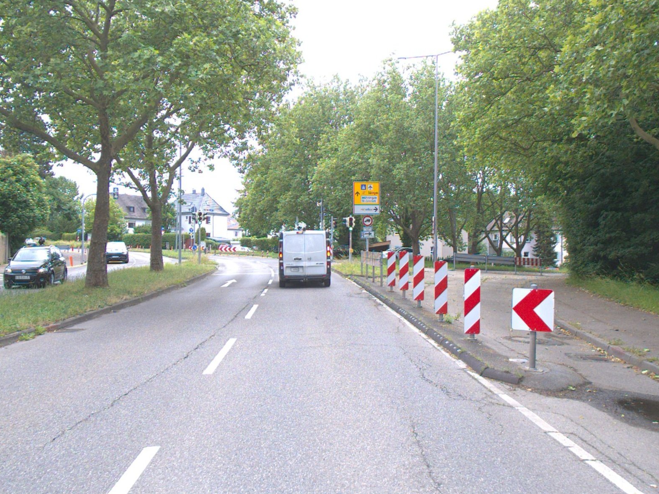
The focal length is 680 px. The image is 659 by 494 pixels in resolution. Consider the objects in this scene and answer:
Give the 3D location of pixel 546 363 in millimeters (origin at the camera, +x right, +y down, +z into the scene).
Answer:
(3360, 1719, 10612)

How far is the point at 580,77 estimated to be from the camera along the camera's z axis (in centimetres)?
1281

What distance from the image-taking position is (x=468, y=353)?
9466mm

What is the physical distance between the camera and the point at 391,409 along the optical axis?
6.54 metres

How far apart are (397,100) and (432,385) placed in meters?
47.5

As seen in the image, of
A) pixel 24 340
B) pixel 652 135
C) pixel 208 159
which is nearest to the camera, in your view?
pixel 24 340

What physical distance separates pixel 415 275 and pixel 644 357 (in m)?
6.68

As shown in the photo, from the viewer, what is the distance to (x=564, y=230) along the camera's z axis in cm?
2666

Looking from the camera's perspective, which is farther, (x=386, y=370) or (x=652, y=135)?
(x=652, y=135)

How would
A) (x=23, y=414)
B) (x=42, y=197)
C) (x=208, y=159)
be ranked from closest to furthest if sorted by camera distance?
(x=23, y=414)
(x=208, y=159)
(x=42, y=197)

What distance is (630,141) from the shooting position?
2214 centimetres

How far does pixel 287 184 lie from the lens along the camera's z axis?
244ft

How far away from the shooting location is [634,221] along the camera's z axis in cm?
2250

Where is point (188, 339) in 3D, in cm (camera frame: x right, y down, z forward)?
(-234, 146, 1130)

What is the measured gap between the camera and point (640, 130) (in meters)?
22.2

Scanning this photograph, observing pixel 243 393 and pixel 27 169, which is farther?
pixel 27 169

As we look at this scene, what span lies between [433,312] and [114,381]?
349 inches

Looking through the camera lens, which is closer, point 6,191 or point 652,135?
point 652,135

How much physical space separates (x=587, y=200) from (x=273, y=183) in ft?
191

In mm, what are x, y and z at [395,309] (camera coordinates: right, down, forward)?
(1538, 1371, 15829)

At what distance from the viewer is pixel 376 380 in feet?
25.6

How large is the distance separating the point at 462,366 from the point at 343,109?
6570 cm

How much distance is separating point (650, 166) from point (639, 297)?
26.4 ft
